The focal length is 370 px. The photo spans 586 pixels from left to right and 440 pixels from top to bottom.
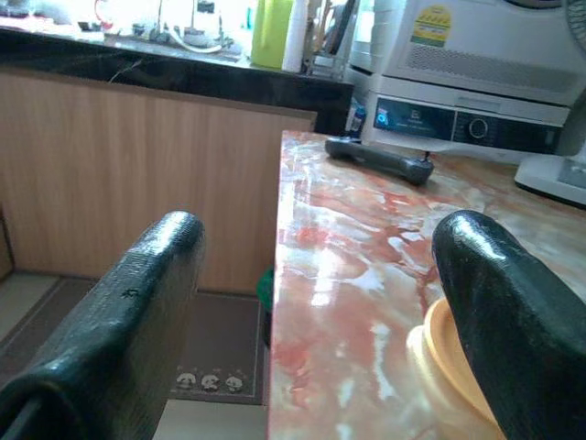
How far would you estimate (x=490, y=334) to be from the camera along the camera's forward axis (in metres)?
0.073

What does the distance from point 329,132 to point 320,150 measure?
285mm

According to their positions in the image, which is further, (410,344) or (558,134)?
(558,134)

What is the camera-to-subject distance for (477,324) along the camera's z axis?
7.8 centimetres

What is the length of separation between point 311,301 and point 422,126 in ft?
2.173

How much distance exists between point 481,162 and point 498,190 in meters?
0.167

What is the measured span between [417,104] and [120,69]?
68.6cm

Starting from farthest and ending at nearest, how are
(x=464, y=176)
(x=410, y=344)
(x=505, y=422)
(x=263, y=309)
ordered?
(x=263, y=309), (x=464, y=176), (x=410, y=344), (x=505, y=422)

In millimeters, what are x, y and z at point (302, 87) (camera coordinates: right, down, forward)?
(16, -313, 859)

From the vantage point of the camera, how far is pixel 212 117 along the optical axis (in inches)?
34.37

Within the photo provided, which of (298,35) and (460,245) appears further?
(298,35)

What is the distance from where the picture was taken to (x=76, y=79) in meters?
0.833

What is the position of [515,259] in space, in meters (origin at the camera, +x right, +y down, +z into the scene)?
(0.044, 0.008, 0.072)

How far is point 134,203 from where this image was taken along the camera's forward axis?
940 mm

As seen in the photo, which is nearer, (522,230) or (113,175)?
(522,230)

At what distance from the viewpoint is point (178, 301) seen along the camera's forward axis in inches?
3.14

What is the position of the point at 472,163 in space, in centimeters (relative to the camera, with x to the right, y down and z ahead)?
(34.6, -11.0, 70.6)

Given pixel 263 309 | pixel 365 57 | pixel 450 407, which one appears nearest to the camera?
pixel 450 407

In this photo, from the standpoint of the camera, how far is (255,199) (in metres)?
0.949

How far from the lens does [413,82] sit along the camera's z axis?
2.560ft

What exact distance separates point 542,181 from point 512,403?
63.5 centimetres

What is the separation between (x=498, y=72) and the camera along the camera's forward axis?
0.761 m

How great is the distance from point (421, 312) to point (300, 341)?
0.098m
